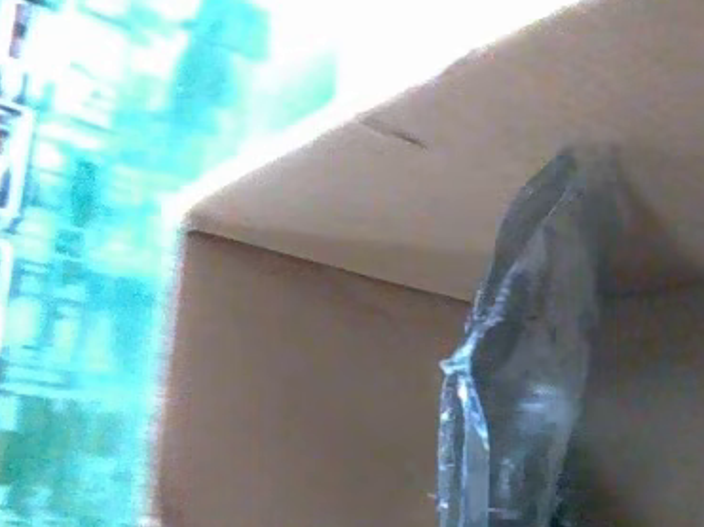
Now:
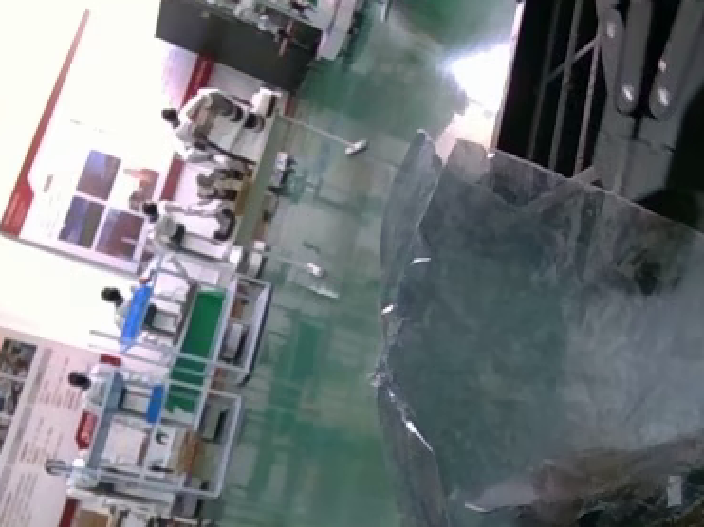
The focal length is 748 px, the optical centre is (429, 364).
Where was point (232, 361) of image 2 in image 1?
out of view
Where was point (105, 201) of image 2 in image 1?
out of view
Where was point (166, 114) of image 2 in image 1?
out of view
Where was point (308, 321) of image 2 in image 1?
[83, 156]
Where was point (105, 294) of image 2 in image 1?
out of view
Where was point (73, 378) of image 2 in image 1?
out of view
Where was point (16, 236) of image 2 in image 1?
out of view
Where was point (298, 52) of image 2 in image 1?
out of view
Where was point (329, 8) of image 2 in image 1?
out of view
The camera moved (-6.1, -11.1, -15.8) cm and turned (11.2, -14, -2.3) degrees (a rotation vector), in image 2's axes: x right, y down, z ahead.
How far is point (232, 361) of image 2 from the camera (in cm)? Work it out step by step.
In image 1: out of view, so can't triangulate
Estimated depth ≈ 628.3 cm
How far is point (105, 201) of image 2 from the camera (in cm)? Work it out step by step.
In image 1: out of view, so can't triangulate
Estimated depth ≈ 671.3 cm
